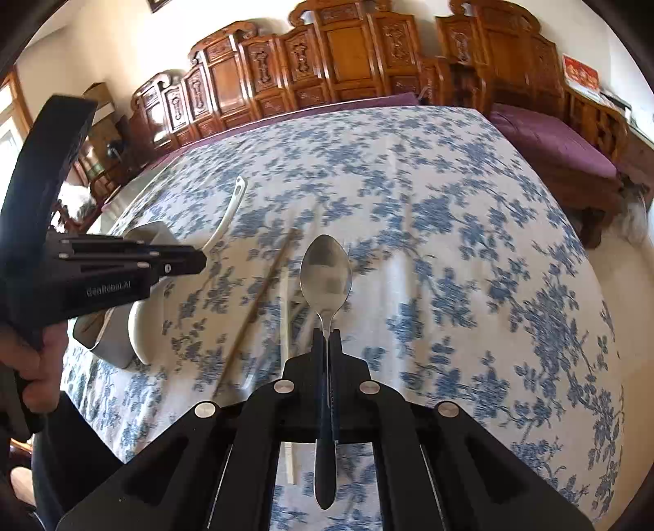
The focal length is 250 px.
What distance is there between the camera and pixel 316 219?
0.972ft

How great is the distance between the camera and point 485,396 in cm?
13.9

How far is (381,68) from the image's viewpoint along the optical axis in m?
0.88

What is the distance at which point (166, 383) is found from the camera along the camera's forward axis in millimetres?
202

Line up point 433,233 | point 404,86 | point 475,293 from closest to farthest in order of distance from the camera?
point 475,293
point 433,233
point 404,86

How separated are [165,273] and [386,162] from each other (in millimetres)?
333

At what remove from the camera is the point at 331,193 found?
0.33m

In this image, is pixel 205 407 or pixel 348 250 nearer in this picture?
pixel 205 407

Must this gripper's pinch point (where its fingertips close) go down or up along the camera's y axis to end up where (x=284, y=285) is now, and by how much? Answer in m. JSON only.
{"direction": "up", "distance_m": 0.027}

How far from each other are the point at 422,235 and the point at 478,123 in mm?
413

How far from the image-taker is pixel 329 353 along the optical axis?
10.5cm

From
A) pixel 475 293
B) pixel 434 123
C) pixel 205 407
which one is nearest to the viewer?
pixel 205 407

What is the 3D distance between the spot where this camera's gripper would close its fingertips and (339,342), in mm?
21

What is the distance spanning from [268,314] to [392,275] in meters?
0.12

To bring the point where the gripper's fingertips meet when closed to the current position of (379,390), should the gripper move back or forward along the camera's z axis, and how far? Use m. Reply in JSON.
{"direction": "back", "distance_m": 0.052}

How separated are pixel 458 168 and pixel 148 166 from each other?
2.00 meters

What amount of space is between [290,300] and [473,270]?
0.17 meters

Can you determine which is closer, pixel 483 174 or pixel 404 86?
pixel 483 174

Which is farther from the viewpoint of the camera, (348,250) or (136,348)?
(348,250)

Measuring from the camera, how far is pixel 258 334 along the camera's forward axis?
0.713 feet

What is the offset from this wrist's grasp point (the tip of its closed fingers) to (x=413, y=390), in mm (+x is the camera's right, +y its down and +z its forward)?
(61, 45, 29)

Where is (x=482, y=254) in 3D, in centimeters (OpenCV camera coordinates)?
(15.4, -2.1, 21.1)

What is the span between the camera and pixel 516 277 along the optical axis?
0.19 metres

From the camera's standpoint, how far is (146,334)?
0.468ft

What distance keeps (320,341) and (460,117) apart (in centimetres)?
60.5

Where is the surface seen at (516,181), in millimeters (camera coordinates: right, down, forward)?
(276, -137, 267)

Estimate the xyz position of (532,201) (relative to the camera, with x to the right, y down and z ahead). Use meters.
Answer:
(0.274, -0.099, 0.237)
